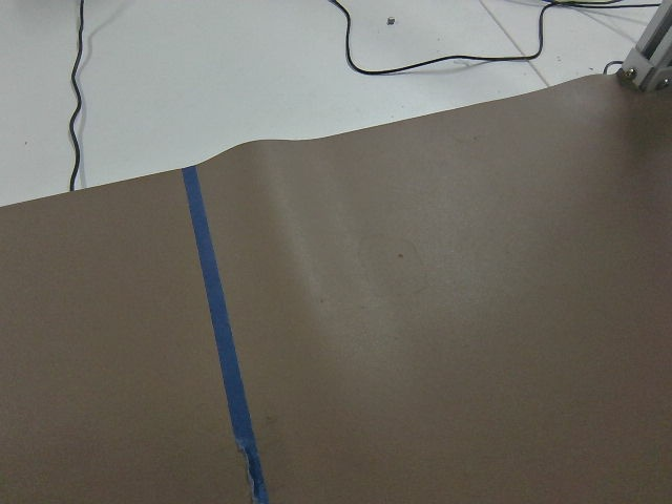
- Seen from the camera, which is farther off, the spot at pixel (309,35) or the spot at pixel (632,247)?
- The spot at pixel (309,35).
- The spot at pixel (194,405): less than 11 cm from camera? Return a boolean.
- False
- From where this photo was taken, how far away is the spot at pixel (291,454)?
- About 25.6 cm.
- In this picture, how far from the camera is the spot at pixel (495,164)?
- About 36.4 cm.
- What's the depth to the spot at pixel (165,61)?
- About 58.0 cm.
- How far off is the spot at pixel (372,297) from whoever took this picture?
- About 30.4 cm.
